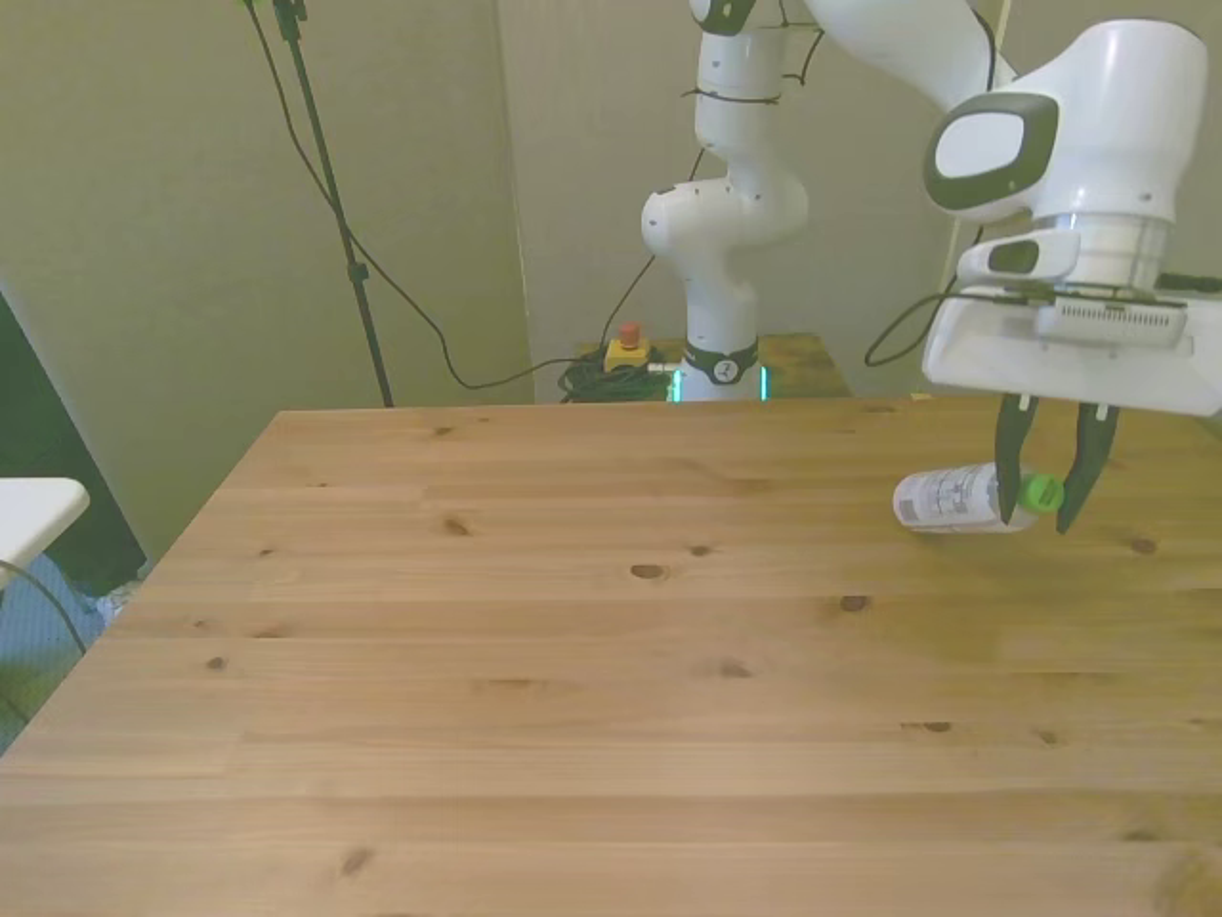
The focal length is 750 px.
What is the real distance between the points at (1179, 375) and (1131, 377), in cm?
2.9
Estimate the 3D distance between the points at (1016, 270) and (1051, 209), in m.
0.051
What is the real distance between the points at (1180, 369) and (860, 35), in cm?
39.3
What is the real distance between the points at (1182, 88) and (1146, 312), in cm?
14.1
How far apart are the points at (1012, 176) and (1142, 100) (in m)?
0.082
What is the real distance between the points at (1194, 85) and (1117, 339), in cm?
16.3
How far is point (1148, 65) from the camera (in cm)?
47.9
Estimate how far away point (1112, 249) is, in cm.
49.8
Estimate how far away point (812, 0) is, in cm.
69.1
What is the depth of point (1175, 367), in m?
0.521
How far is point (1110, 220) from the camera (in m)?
0.511
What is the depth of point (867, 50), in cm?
68.5
